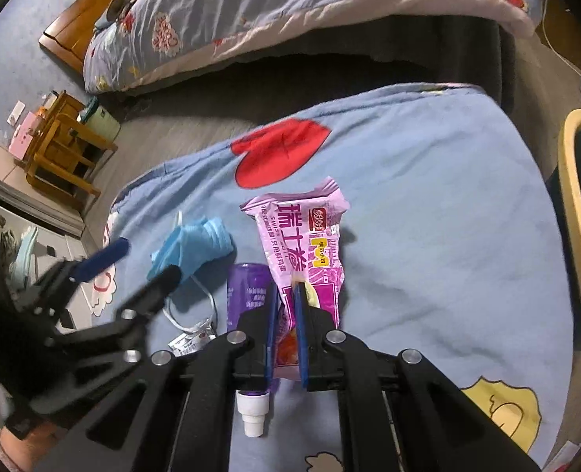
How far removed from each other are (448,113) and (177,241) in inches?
9.51

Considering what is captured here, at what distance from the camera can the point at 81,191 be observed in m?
1.045

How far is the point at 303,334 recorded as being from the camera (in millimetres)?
83

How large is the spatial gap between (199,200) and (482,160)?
0.823 ft

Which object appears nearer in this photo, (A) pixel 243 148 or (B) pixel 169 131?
(A) pixel 243 148

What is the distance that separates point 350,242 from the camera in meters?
0.159

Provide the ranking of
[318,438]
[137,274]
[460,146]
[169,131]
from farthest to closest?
[169,131], [137,274], [460,146], [318,438]

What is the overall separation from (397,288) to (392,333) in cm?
2.9

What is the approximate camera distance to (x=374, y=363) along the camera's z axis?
0.212ft

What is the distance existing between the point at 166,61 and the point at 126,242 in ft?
2.230

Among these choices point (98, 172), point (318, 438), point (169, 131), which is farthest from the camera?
point (98, 172)

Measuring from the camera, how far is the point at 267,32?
1.019 ft

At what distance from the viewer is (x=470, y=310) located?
11.5 cm

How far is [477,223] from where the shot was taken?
5.06 inches

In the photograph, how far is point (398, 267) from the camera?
142mm

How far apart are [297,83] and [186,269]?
1.988 feet

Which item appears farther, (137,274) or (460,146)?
(137,274)

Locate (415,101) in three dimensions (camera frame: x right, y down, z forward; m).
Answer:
(0.110, -0.118, 0.168)

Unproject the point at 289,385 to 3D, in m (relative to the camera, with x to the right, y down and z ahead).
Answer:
(0.000, 0.104, 0.145)

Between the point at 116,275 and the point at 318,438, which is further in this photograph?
the point at 116,275

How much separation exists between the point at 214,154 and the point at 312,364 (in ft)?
0.691

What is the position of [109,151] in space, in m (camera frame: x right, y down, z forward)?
(-1.016, -0.476, 1.018)

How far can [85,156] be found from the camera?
1081 mm
